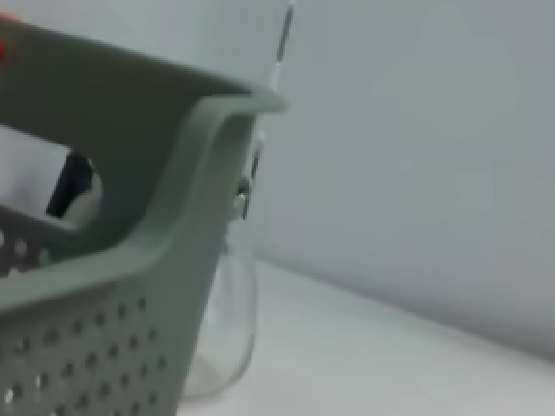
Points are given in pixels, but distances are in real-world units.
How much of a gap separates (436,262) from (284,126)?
15.9 centimetres

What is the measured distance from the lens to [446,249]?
89.0cm

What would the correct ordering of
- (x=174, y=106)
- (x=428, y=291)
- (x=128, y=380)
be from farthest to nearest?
(x=428, y=291) > (x=174, y=106) > (x=128, y=380)

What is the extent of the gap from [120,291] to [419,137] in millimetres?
632

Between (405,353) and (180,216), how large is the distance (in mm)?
531

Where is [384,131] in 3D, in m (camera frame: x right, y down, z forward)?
(0.082, -0.058, 0.895)

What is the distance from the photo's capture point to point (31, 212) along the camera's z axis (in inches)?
15.78

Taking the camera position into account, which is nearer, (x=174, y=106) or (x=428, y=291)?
(x=174, y=106)

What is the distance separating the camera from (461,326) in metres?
0.893

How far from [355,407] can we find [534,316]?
0.836 feet

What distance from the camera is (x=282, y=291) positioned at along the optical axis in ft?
2.858

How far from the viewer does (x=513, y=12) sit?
2.789 ft

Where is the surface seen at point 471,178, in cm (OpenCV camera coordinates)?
(14.4, -2.2, 87.7)

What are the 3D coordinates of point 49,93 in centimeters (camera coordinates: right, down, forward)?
(-7.6, -3.8, 38.7)

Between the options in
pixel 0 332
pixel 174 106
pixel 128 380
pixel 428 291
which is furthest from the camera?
pixel 428 291

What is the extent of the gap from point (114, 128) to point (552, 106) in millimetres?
538

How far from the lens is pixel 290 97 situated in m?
0.918

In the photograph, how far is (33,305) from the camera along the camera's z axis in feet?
0.750

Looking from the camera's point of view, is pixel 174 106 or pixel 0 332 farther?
pixel 174 106

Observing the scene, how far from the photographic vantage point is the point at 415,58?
88.0 cm

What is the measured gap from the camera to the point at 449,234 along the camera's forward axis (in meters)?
0.888

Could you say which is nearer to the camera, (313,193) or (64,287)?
(64,287)

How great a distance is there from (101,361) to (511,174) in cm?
62.8
